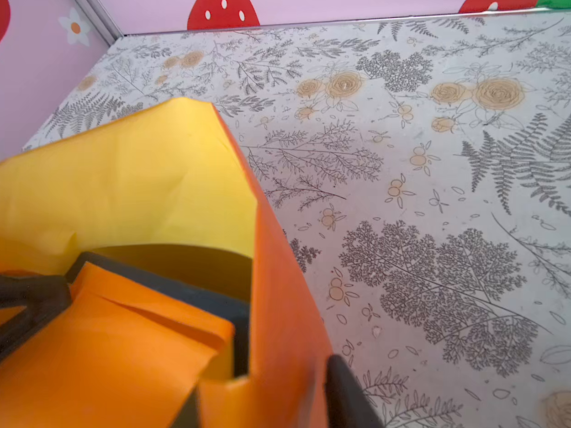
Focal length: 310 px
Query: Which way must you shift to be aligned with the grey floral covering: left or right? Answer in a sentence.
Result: I'd say right.
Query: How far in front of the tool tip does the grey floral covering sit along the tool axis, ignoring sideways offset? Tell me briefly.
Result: Close to 18.1 centimetres.
